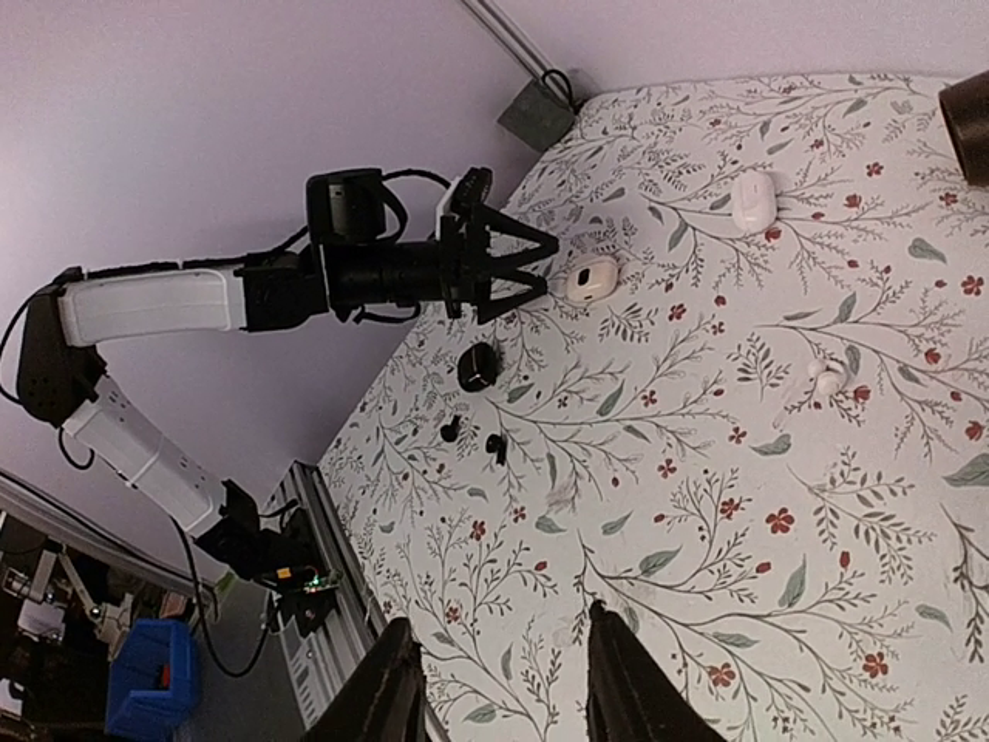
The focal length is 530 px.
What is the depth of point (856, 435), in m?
0.262
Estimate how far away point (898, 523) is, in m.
0.219
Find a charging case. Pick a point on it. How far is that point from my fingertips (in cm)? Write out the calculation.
Where the fingertips would meet: at (503, 638), depth ≈ 9.3 cm
Charging case: at (592, 279), depth ≈ 47.7 cm
Ahead = object depth - fingertip depth = 47.7 - 9.3 = 38.4 cm
Right of the fingertips ≈ 8.7 cm
Down from the fingertips ≈ -13.4 cm
Straight-line distance = sqrt(ahead^2 + right^2 + down^2) = sqrt(38.4^2 + 8.7^2 + (-13.4)^2) = 41.6 cm
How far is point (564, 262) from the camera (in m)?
0.562
